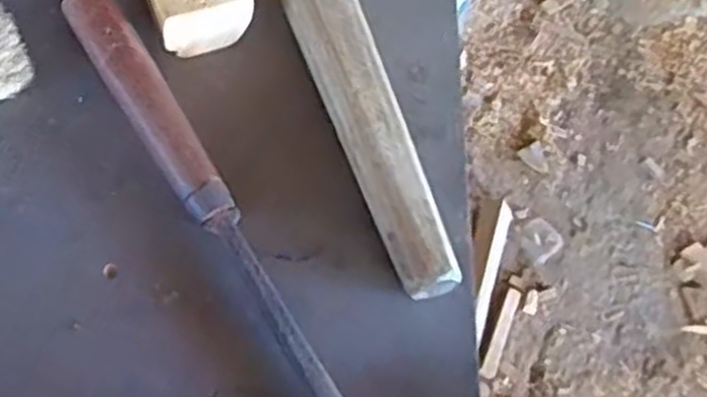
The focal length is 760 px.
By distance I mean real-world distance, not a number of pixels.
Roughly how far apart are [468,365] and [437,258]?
0.174 feet

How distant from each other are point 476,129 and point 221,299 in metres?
1.046

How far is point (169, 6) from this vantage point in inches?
16.08

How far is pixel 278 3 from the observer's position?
439 mm

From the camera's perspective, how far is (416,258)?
1.266 ft

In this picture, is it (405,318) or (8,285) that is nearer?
(8,285)

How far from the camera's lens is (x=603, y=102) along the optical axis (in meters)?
1.454

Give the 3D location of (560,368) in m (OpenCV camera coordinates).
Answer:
(0.289, 0.241, 1.217)

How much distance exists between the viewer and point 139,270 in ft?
1.234

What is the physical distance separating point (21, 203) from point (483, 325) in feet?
3.032

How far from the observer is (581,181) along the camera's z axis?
1.376m

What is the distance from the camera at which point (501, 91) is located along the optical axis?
1.409 metres

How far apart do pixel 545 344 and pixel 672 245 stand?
306 millimetres

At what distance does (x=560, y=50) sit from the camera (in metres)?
1.471

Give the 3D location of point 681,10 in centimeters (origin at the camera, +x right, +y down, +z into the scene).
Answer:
(61.2, -36.4, 155.4)

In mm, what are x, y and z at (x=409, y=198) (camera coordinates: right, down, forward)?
(26, -1, 396)

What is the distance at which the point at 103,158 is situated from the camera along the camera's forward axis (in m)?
0.397

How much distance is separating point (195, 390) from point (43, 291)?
89 millimetres

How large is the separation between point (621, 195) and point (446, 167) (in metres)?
1.021
